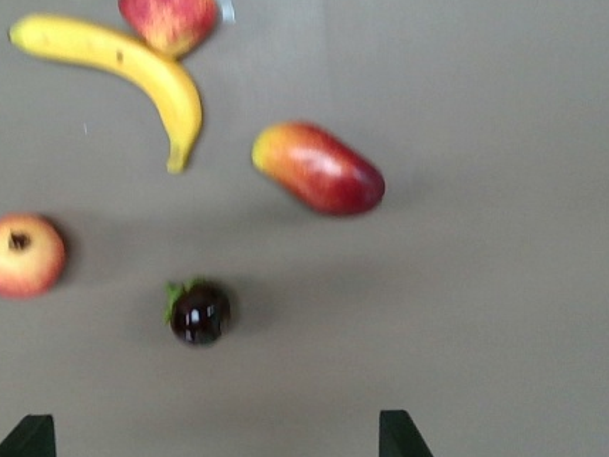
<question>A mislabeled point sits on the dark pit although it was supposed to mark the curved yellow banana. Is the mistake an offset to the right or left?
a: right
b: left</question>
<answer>b</answer>
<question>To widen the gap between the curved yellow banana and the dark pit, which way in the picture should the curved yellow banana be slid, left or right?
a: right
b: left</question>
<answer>a</answer>
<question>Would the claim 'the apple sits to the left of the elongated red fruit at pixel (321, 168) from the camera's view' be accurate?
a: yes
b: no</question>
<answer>a</answer>
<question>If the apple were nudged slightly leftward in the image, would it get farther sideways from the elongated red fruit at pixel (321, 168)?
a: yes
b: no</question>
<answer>a</answer>
